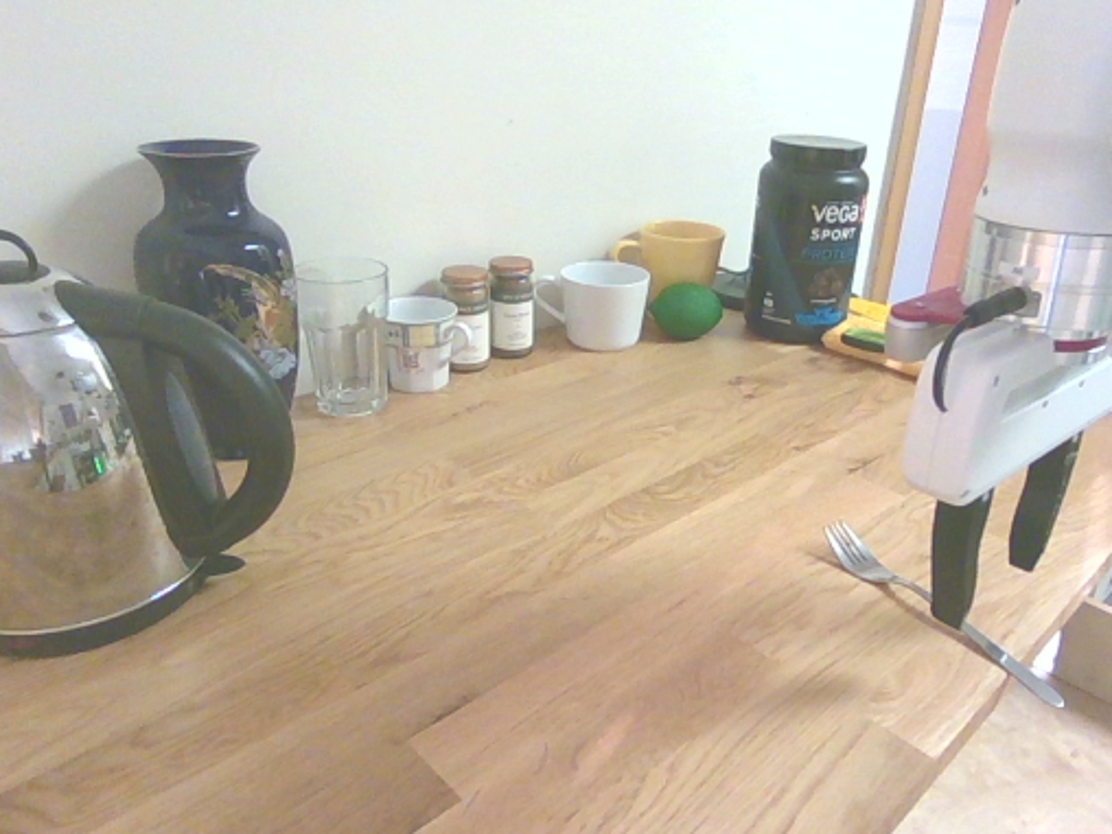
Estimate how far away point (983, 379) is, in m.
0.39
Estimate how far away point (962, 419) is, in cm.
39.5
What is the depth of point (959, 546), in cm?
46.2
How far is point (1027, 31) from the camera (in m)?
0.39
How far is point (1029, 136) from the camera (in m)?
0.39
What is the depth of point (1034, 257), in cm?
40.4
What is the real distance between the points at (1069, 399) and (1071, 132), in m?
0.15
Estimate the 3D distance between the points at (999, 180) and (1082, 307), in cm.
7.3
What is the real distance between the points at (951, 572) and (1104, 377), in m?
0.14
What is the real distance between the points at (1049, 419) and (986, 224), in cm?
11.0
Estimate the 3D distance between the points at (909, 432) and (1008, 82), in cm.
16.9
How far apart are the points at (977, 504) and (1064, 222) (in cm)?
14.5
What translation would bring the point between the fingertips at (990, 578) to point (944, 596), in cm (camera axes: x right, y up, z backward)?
-4.0, -0.4, 3.0
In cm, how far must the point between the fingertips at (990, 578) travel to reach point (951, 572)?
5.9
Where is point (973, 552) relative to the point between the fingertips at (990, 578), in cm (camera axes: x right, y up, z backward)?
-3.6, 2.6, 5.9
